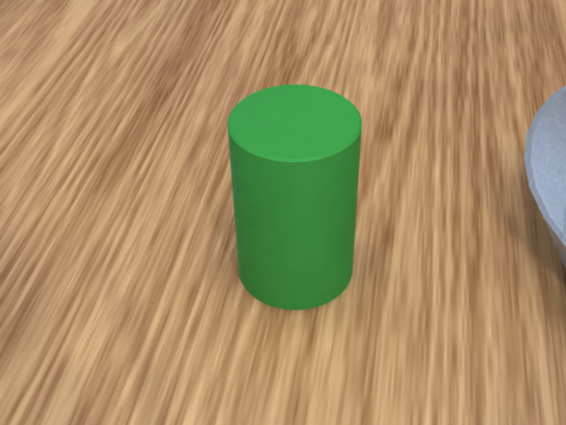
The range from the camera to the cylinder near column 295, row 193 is 0.31 m.
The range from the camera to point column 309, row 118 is 0.32 m.
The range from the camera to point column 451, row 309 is 0.35 m.
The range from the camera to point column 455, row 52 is 0.53 m.
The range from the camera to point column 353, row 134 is 0.31 m.
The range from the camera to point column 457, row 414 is 0.31 m.
